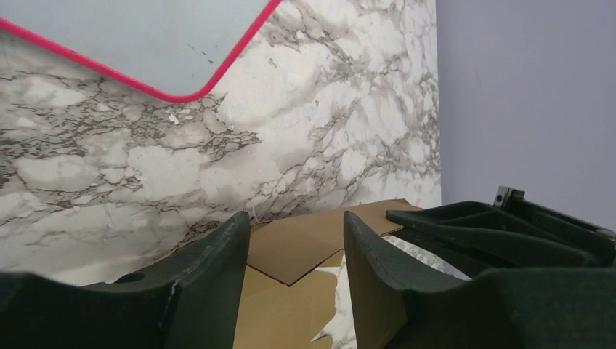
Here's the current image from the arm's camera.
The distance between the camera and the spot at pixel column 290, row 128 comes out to 350 mm.
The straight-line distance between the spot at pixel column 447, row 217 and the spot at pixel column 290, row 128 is 187 mm.
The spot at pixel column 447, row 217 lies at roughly 246 mm from the camera.
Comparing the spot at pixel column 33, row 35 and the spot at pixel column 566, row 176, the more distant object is the spot at pixel column 566, row 176.
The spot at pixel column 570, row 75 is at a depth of 597 mm.
